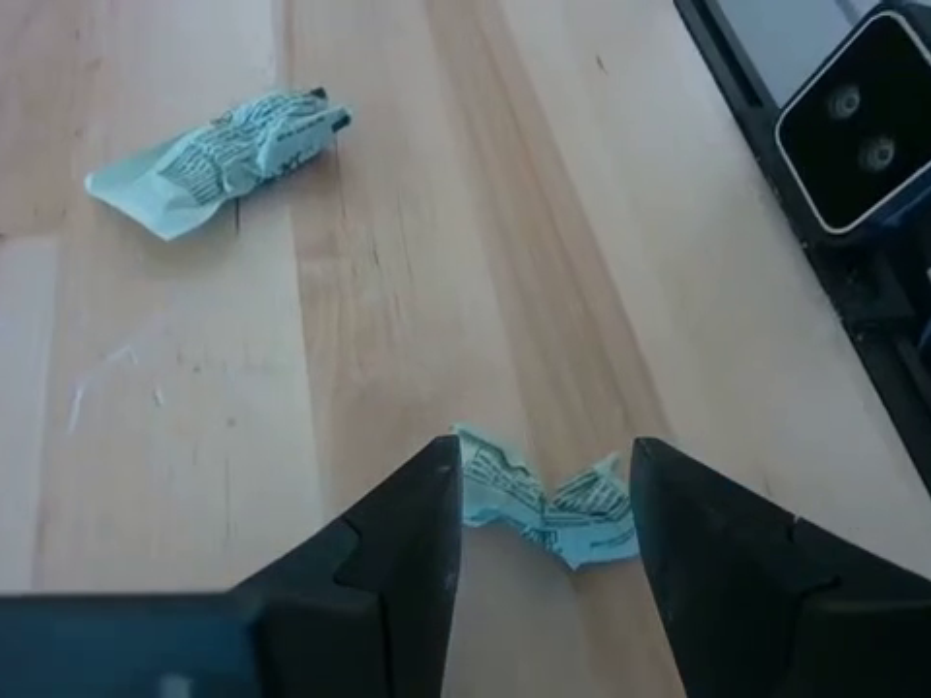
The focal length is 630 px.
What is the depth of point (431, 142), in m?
0.166
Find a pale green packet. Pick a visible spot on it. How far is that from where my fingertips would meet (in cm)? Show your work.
Where the fingertips would meet: pixel (550, 464), depth ≈ 11.0 cm
Pale green packet: pixel (169, 185), depth ≈ 13.1 cm
Ahead = object depth − fingertip depth = 13.1 − 11.0 = 2.1 cm
Right of the fingertips ≈ -7.8 cm
Down from the fingertips ≈ -5.5 cm
Total distance = √(ahead² + right² + down²) = √(2.1² + (-7.8)² + (-5.5)²) = 9.8 cm
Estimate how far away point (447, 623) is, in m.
0.088
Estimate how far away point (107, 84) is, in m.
0.149
